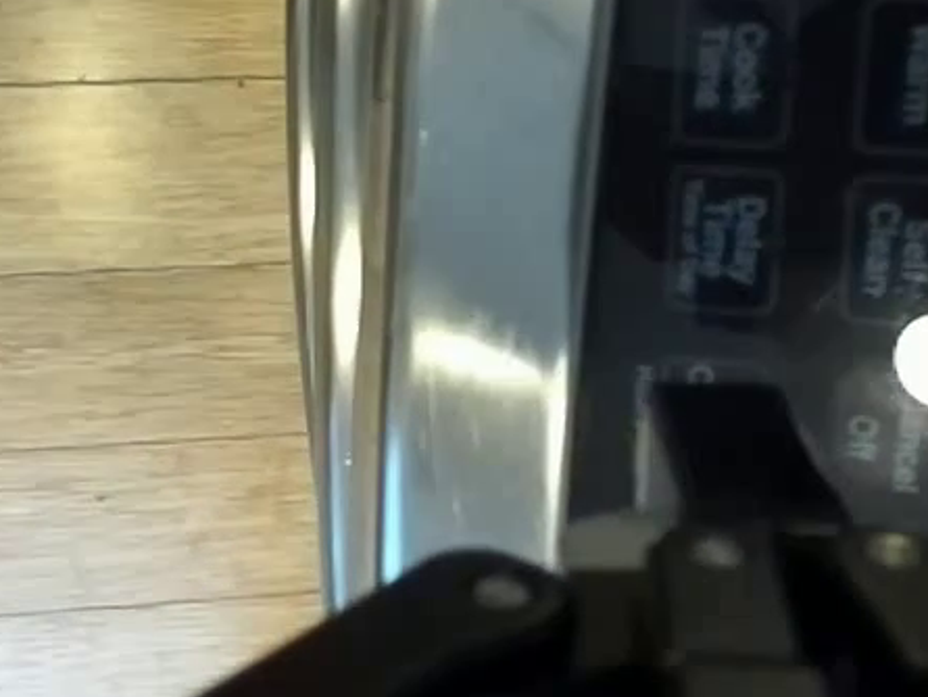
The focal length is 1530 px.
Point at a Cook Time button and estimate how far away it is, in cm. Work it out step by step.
Location: (739, 26)
Edge pixels: (677, 65), (790, 69)
Span in pixels = √((790 − 677)² + (69 − 65)²) = 113 px
Actual span ≈ 1.4 cm
Distance from the camera = focal length × actual span ÷ span in pixels = 1530 × 1.4 ÷ 113 = 19.0 cm
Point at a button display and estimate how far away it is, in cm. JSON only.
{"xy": [924, 30], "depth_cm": 19.2}
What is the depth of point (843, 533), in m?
0.131
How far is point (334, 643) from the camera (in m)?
0.113
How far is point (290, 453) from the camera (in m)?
1.172
